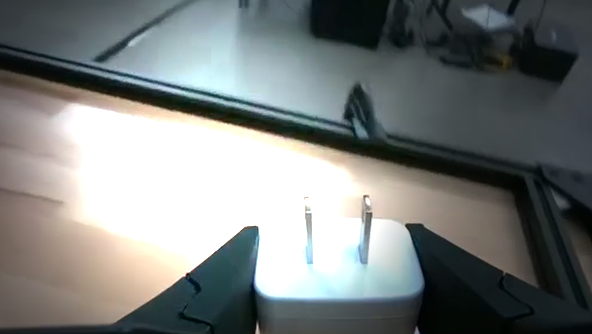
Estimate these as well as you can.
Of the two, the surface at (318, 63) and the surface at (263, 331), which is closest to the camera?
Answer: The surface at (263, 331).
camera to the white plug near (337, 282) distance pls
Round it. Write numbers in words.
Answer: Eight centimetres.
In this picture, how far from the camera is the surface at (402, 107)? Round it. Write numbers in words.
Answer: Two hundred seventeen centimetres.
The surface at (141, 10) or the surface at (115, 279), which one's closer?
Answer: The surface at (115, 279).
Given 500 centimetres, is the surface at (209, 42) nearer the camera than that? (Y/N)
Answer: Y.
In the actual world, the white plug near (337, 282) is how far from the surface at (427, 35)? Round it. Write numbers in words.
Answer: Three hundred twelve centimetres.
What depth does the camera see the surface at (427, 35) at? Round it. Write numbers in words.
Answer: Two hundred eighty-eight centimetres.
